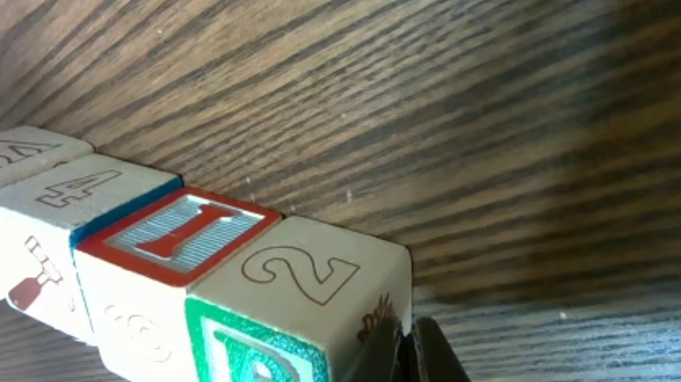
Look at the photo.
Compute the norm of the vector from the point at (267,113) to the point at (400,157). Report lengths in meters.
About 0.030 meters apart.
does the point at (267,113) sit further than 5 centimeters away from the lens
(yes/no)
Yes
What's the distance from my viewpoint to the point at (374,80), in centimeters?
The depth is 9.3 centimeters.
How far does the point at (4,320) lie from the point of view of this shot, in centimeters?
About 21.9 centimeters.
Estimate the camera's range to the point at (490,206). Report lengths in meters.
About 0.092 meters.
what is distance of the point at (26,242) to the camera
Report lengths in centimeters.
It's roughly 11.6 centimeters from the lens.
